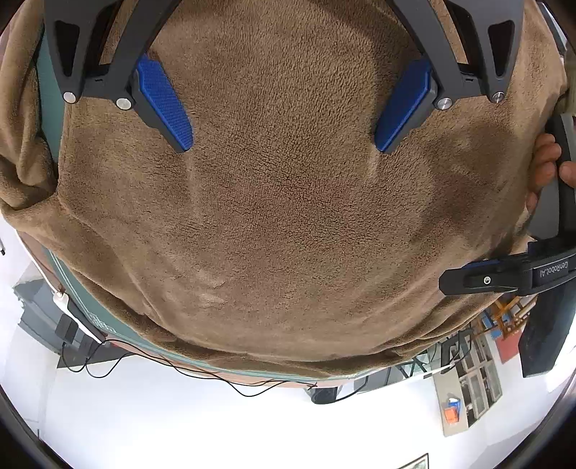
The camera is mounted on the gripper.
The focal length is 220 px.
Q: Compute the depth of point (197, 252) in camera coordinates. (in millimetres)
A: 136mm
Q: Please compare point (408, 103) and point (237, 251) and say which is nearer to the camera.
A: point (408, 103)
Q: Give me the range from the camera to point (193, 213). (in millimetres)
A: 117mm
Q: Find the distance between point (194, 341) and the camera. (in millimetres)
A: 233mm
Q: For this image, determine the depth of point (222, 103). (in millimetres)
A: 84mm
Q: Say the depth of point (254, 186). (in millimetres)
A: 108mm
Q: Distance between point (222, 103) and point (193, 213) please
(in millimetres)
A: 62mm
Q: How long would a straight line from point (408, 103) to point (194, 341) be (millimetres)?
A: 309mm
